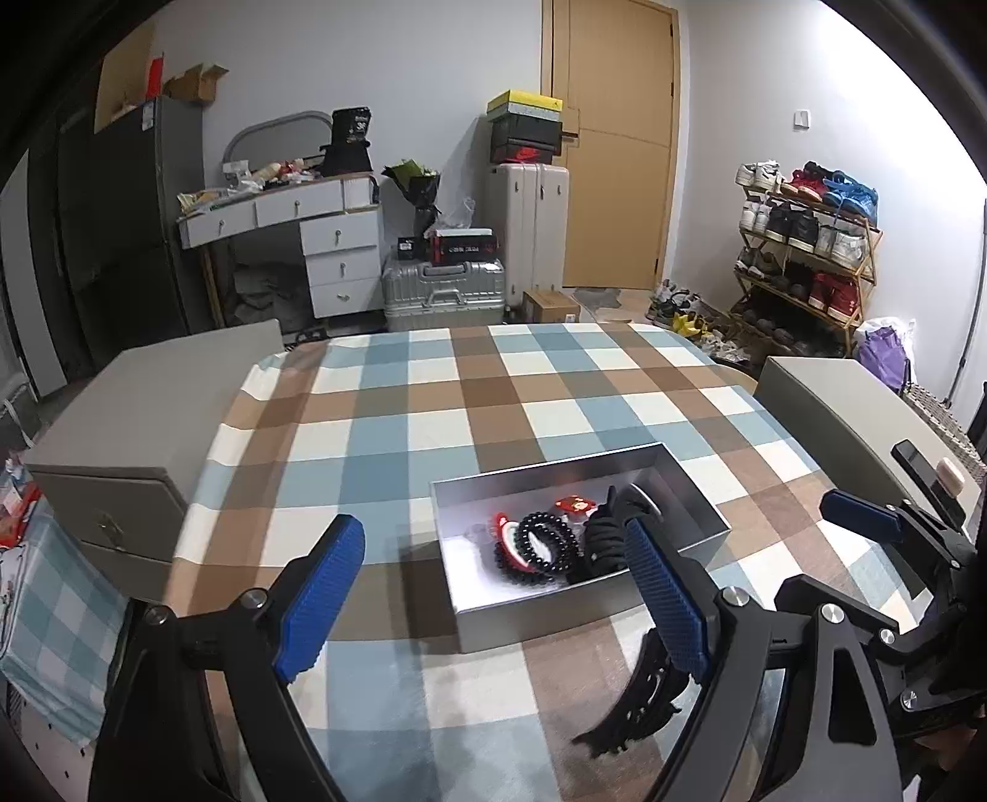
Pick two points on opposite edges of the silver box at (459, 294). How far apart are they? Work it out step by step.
True size ≈ 46.5 cm
Edge pixels: (384, 296), (504, 293)
Size in the image = √((504 - 384)² + (296 - 293)²) = 120 px
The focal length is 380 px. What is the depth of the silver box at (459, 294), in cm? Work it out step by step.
Distance from the camera = focal length · true size / size in the image = 380 · 46.5 / 120 = 147.2 cm
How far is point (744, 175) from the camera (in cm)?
113.9
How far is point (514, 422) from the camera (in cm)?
40.2
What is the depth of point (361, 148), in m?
1.23
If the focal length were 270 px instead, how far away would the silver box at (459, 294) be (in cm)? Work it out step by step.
Distance from the camera = focal length · true size / size in the image = 270 · 46.5 / 120 = 104.6 cm
